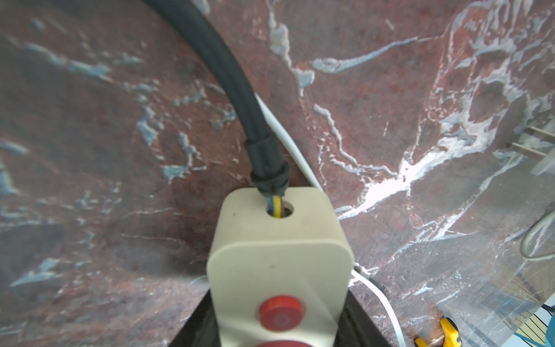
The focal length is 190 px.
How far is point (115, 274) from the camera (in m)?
0.080
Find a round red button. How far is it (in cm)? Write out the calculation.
Pixel: (280, 312)
Edge pixels: (258, 313), (304, 313)
Apparent span = 304 - 258 = 46 px
Physical span ≈ 1.6 cm
Depth = focal length × physical span / apparent span = 190 × 1.6 / 46 = 6.6 cm
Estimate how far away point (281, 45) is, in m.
0.064
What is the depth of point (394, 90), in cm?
8.4
